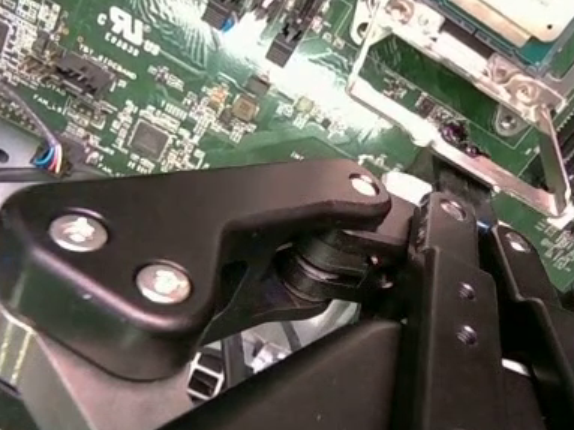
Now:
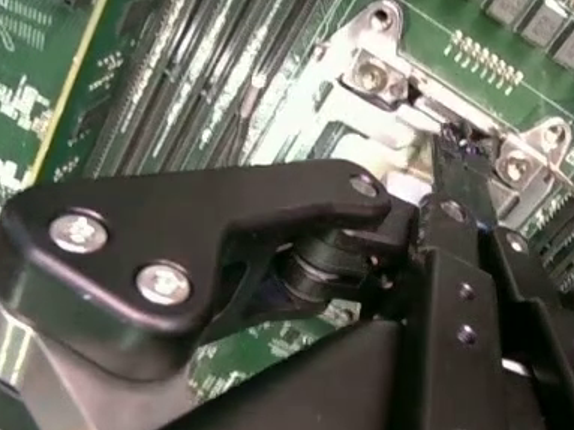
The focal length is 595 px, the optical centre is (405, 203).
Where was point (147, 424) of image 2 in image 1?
on the gripper
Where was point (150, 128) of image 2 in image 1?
out of view
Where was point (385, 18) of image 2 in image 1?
out of view
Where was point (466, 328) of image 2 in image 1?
on the gripper
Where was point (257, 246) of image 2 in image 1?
on the gripper
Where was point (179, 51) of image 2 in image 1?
out of view
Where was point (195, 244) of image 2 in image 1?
on the gripper
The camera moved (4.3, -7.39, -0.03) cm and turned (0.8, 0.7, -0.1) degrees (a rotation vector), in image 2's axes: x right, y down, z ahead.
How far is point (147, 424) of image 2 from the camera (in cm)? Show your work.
Match in image 1: it moves with the camera, so can't triangulate
Depth ~ 6.4 cm
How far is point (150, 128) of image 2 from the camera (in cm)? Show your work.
Match in image 1: out of view, so can't triangulate
Depth ~ 16.1 cm
